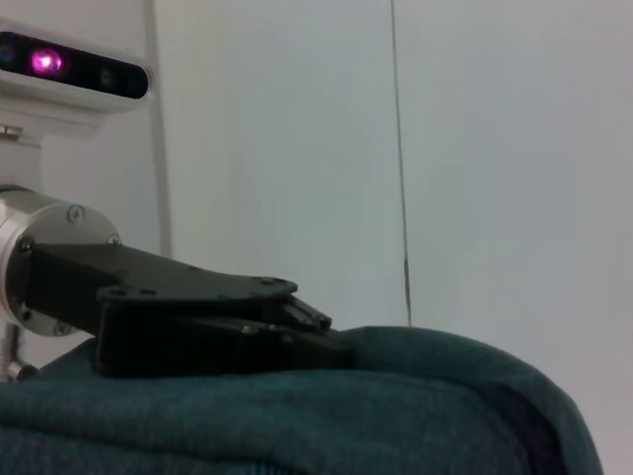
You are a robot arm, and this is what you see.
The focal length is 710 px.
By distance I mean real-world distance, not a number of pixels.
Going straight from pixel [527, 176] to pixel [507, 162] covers 0.022 m.
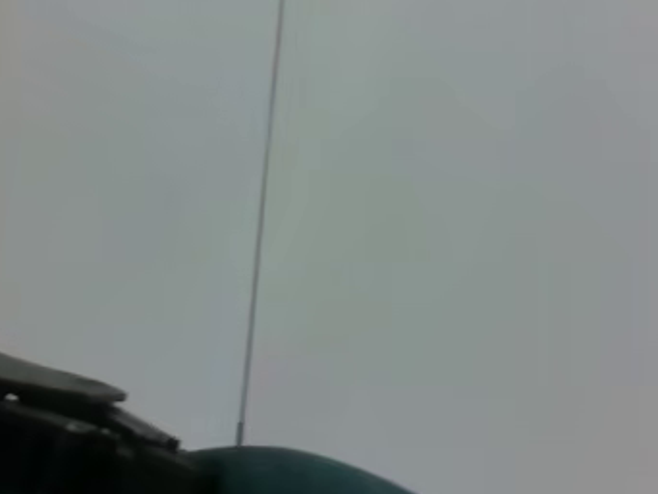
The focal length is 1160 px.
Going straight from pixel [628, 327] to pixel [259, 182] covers 0.264 m.
